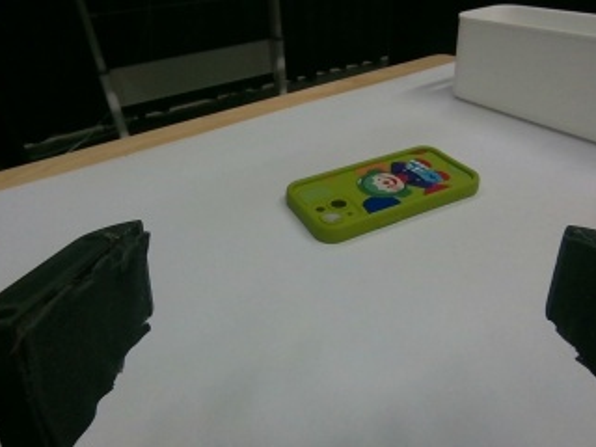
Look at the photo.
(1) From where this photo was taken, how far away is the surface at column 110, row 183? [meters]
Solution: 0.375 meters.
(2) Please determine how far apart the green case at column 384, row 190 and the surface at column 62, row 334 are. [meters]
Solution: 0.281 meters.
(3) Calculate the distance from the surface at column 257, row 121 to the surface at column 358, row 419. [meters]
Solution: 0.365 meters.
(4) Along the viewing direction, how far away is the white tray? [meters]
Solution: 0.366 meters.
